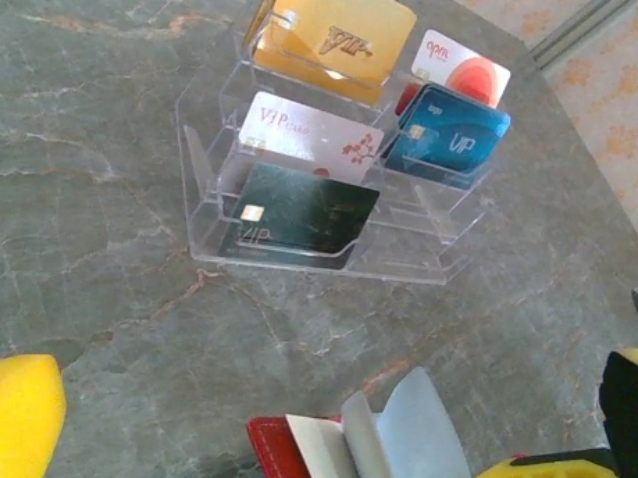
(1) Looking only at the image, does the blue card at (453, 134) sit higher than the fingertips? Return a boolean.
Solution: True.
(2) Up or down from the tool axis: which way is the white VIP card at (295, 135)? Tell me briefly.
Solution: Shift down.
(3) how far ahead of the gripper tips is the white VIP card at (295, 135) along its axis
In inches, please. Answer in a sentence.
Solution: Moving straight along its axis, the tool tip reaches the level of the white VIP card at (295, 135) after 7.6 in.
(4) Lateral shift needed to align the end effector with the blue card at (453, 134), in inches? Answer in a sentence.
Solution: The horizontal offset in the image from the tool tip to the blue card at (453, 134) is 3.1 in right.
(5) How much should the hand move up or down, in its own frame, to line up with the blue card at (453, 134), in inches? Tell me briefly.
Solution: You'd move 2.1 in down.
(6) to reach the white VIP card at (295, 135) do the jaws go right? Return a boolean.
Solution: false
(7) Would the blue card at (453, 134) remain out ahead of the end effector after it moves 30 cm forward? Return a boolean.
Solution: false
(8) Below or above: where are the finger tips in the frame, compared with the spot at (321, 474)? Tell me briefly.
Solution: The finger tips appear above the spot at (321, 474) in the frame.
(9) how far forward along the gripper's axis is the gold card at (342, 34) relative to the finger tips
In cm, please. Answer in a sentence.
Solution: Along where the gripper points, the separation between its tips and the gold card at (342, 34) is 22.6 cm.
